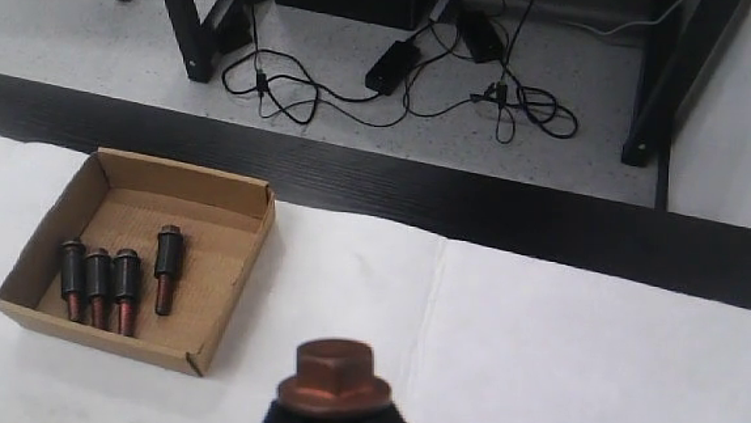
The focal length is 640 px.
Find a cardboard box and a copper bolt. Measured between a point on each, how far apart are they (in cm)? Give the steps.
Cardboard box: at (230, 280), depth ≈ 50.2 cm
Copper bolt: at (332, 376), depth ≈ 10.9 cm
Gap in the image plane ≈ 8.1 cm
Depth gap = 50.2 − 10.9 = 39.3 cm
Total distance = √(gap in the image plane² + depth gap²) = √(8.1² + 39.3²) = 40.1 cm
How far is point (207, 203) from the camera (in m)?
0.54
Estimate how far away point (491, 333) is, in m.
0.47
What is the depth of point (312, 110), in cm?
159.3
